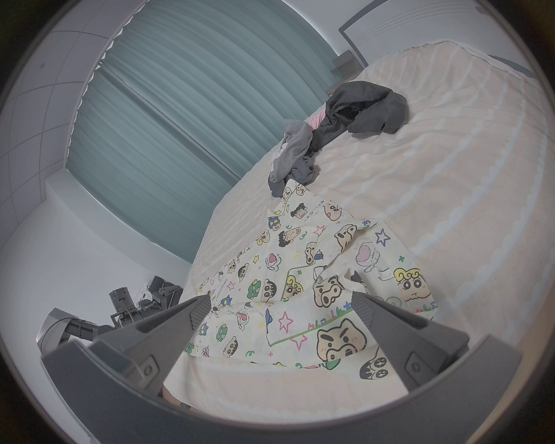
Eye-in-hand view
The distance between the lens and the point at (x=396, y=199) is 0.196 m.
The distance between the lens and the point at (x=290, y=308) is 0.186 m.
A straight line from the point at (x=381, y=253) to the point at (x=170, y=196) would be 1.995 m long.
From the viewpoint, the point at (x=170, y=196) is farther than the point at (x=170, y=101) by approximately 0.572 m.
